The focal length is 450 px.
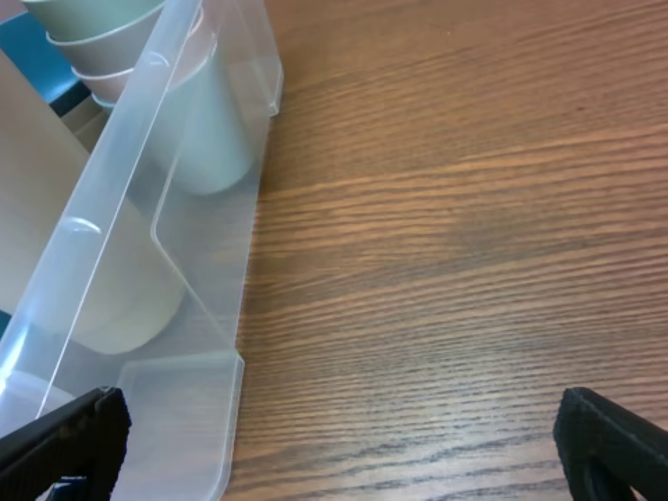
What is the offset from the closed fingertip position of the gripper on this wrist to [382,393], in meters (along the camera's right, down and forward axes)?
(0.022, 0.032, 0.114)

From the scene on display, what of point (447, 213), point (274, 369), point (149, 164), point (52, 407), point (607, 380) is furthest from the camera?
point (447, 213)

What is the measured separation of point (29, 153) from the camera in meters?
0.169

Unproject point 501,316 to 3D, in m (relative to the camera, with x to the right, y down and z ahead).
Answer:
(0.080, 0.032, 0.215)

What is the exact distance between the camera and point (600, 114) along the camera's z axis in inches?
10.66

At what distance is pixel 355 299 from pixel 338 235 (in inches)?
1.79

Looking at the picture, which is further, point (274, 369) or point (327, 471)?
point (274, 369)

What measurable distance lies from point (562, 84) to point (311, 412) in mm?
260

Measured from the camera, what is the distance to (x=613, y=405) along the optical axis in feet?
0.268

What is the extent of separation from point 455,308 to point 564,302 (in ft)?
0.163

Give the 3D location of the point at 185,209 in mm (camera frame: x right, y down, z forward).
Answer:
(-65, -18, 198)

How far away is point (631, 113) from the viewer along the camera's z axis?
0.871 ft

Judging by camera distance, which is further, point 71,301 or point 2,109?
point 2,109

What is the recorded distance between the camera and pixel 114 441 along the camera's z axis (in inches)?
3.71

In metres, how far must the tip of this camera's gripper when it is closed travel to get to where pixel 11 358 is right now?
0.072

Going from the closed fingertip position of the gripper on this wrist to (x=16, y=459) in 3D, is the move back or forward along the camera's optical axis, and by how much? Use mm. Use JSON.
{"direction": "back", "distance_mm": 29}

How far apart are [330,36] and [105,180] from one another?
33.2 cm

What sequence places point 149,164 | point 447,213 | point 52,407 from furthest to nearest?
point 447,213 → point 149,164 → point 52,407

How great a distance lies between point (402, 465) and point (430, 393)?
33mm

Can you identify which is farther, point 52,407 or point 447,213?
point 447,213

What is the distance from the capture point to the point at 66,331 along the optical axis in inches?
4.22

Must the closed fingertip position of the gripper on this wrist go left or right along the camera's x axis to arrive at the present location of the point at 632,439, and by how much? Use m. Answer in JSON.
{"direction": "right", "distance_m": 0.047}

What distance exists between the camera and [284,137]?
1.113 ft

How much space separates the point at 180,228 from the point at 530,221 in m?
0.177

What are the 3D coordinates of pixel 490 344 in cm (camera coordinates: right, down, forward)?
(7.3, 4.3, 20.8)

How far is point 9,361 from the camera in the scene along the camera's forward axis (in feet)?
0.322

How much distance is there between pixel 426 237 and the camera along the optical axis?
0.253m
